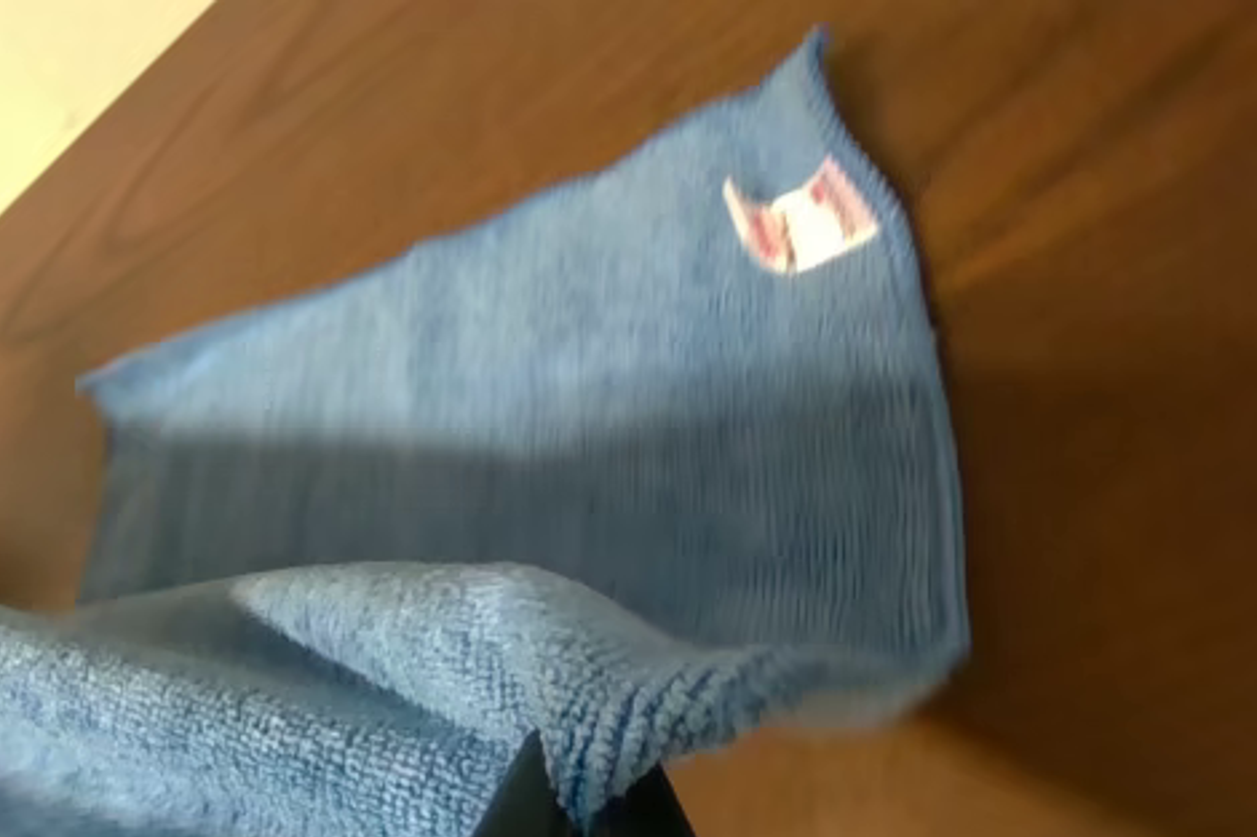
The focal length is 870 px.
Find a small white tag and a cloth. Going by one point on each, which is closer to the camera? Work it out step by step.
Small white tag: at (798, 228), depth ~ 20.0 cm
Cloth: at (530, 485), depth ~ 22.1 cm
Depths: 20.0 < 22.1
Answer: small white tag
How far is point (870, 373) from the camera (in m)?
0.181
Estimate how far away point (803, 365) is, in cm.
19.0
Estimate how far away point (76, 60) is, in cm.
45.3
